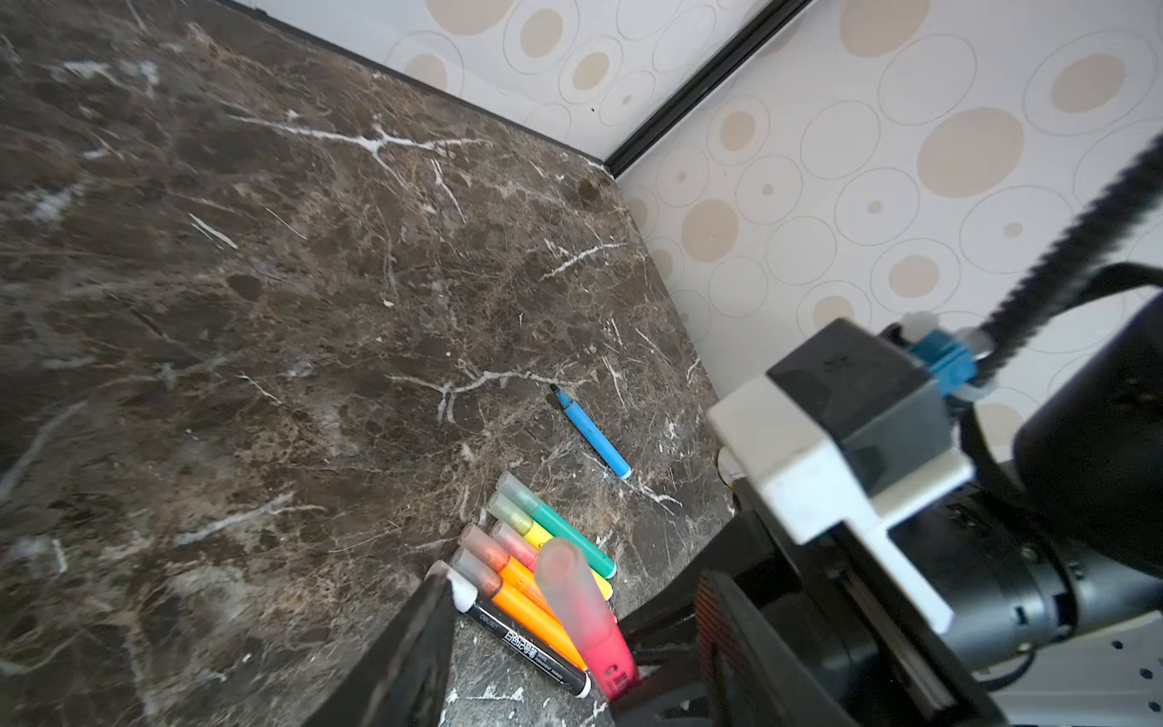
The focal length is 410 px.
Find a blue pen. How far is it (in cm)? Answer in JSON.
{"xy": [575, 412], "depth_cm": 40.2}
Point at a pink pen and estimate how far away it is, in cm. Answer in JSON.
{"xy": [563, 574], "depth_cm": 12.0}
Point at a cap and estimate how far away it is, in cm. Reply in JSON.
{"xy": [478, 574], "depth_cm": 26.6}
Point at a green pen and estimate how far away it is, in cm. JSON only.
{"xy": [510, 486], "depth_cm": 31.1}
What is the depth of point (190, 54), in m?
0.272
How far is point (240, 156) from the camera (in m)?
0.271
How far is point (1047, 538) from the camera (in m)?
0.139
